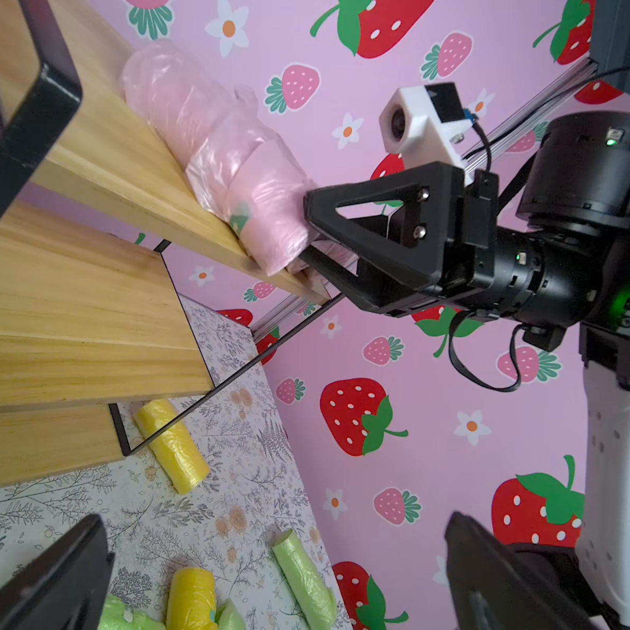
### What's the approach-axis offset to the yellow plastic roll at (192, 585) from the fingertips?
The yellow plastic roll at (192, 585) is 18 cm ahead.

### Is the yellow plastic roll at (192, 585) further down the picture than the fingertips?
Yes.

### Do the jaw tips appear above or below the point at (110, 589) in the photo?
The jaw tips appear above the point at (110, 589) in the photo.

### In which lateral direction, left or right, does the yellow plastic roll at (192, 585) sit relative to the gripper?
Easy: left.

